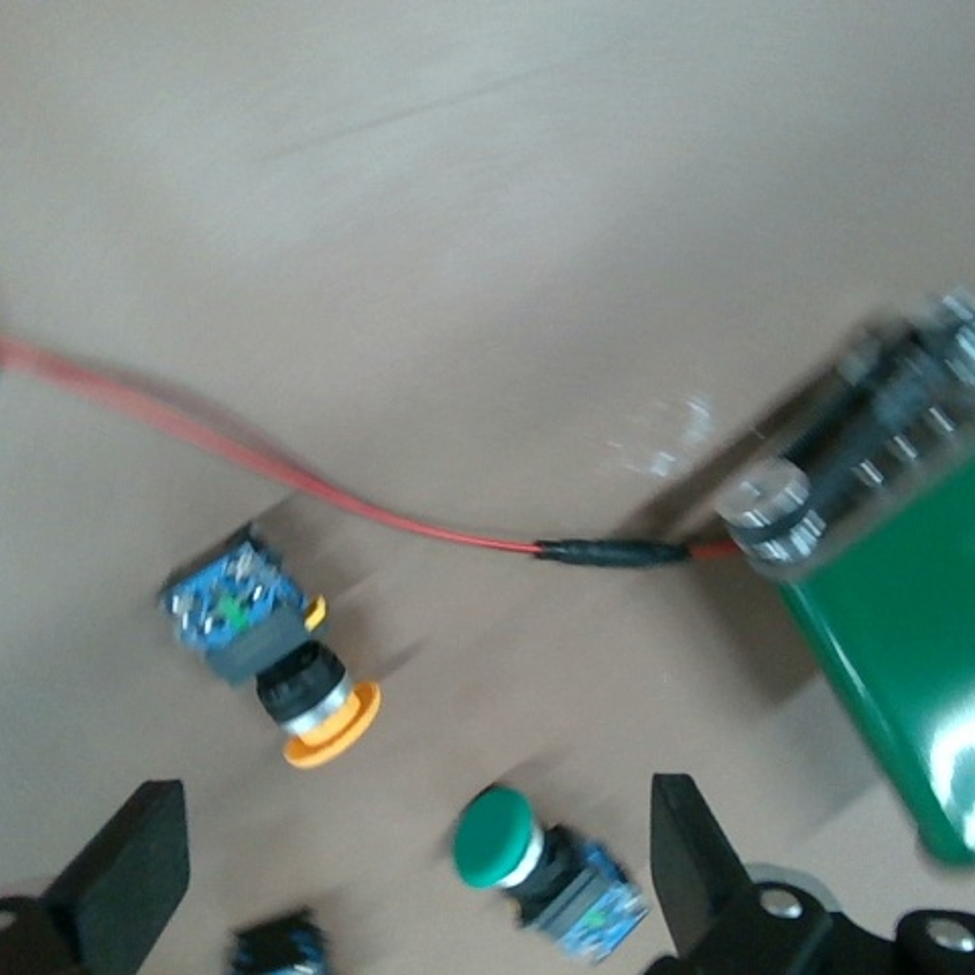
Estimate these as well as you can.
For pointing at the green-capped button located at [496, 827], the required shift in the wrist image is down.
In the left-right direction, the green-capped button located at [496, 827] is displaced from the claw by 2 centimetres to the right.
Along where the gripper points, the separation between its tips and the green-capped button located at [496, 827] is 13 centimetres.
